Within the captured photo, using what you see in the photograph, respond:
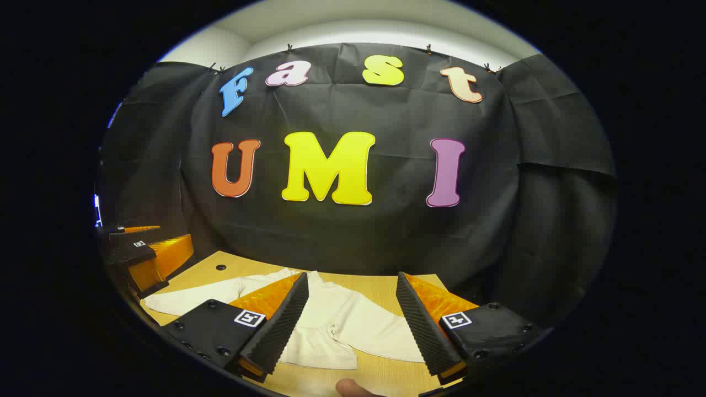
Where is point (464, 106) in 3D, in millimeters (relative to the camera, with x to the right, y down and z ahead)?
(519, -514, 583)

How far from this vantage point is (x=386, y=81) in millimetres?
603

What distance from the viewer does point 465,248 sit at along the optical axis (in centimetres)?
66.6

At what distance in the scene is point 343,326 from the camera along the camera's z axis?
1.283 ft

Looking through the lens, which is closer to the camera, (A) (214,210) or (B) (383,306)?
(B) (383,306)

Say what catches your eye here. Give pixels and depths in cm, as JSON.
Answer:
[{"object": "garment", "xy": [330, 325], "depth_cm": 38.1}]

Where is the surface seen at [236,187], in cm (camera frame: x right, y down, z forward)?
(-52.8, -8.1, 66.8)

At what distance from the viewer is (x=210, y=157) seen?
2.129 feet

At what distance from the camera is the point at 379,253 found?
2.304ft

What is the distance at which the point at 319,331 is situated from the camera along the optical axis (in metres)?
0.348

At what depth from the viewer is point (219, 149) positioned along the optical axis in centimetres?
63.7

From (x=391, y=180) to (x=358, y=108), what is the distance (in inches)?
13.87

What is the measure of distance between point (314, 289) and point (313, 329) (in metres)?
0.224

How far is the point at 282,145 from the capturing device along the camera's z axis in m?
0.630

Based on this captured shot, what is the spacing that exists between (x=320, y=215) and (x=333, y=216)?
0.054 metres

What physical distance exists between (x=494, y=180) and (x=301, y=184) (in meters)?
0.840

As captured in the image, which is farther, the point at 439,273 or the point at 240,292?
the point at 439,273
